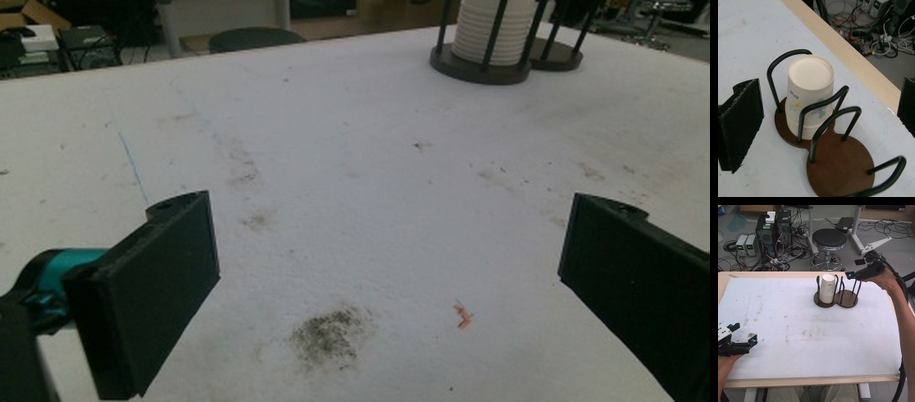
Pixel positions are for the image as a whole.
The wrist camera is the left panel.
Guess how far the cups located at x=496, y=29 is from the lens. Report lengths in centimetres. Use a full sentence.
The camera sees the cups located at x=496, y=29 at a depth of 33.1cm.
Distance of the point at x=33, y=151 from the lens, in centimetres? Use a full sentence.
The distance between the lens and the point at x=33, y=151 is 21.9cm.
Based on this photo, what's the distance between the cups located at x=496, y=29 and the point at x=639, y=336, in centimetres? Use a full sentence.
A string stretched from the cups located at x=496, y=29 to the point at x=639, y=336 would measure 32.5cm.
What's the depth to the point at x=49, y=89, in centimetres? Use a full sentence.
Seen from the camera, the point at x=49, y=89 lies at a depth of 29.5cm.
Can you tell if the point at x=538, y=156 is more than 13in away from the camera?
no
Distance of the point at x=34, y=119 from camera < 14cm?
no
